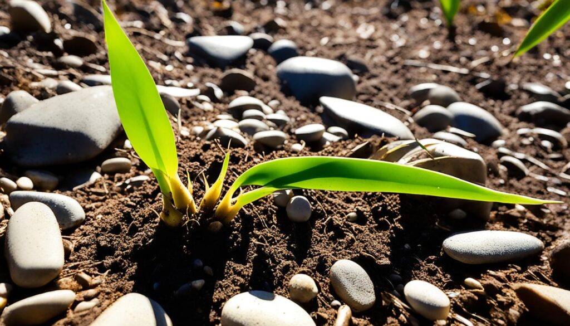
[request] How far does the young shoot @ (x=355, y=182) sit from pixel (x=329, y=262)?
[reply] approx 3 in
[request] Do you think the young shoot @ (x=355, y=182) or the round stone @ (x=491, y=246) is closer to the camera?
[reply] The young shoot is nearer the lens.
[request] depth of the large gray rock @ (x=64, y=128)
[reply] That's 17 in.
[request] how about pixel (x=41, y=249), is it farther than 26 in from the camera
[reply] No
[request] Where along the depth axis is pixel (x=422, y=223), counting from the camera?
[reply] Roughly 17 in.
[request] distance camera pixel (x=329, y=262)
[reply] Roughly 15 in from the viewpoint.
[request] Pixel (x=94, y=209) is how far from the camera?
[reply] Roughly 16 in from the viewpoint.
